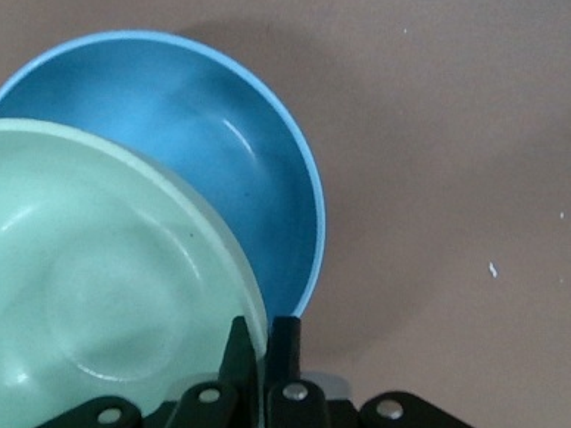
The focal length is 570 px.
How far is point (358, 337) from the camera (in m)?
0.257
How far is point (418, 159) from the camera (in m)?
0.246
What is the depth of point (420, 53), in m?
0.240
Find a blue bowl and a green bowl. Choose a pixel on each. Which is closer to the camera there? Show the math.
Blue bowl: at (164, 94), depth ≈ 23.9 cm
Green bowl: at (27, 271), depth ≈ 18.8 cm
Comparison: 18.8 < 23.9
Closer: green bowl
